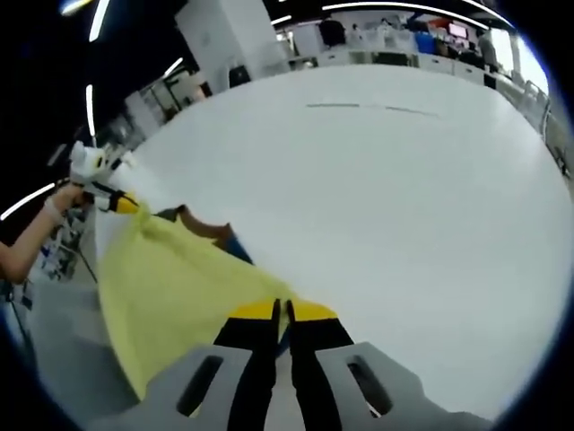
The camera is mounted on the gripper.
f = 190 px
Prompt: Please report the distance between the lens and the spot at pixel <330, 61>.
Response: 158.4cm

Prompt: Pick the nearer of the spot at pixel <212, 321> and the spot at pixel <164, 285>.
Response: The spot at pixel <212, 321>

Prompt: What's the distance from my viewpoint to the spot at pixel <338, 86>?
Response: 43.7cm

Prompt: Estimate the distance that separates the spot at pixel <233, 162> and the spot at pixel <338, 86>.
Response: 39.3cm

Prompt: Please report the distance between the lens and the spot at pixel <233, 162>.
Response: 30.3cm

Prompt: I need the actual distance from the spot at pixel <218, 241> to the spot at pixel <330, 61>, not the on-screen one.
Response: 233.5cm

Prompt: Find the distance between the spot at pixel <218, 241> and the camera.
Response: 19.3cm

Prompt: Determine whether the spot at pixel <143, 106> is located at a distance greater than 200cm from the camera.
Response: Yes

